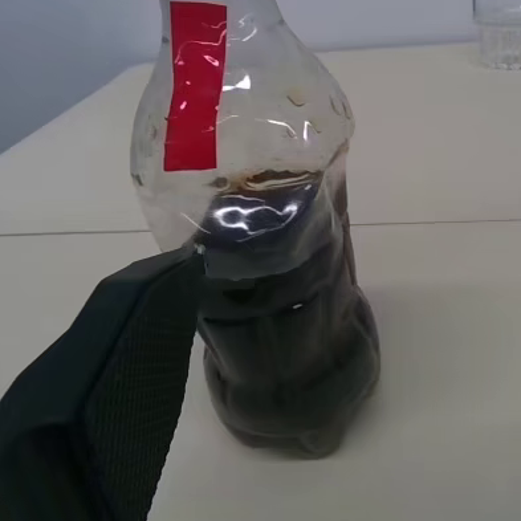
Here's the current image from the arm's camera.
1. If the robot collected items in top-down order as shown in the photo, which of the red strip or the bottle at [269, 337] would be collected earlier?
the red strip
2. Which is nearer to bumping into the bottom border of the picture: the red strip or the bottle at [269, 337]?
the bottle
